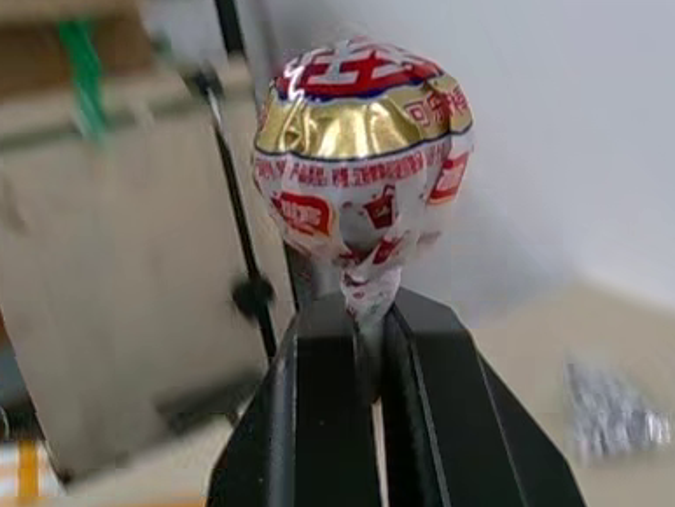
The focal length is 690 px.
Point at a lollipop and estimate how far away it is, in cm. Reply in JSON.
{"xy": [366, 149], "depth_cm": 7.4}
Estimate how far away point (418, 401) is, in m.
0.070
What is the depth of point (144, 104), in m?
0.895
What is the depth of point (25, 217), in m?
0.867
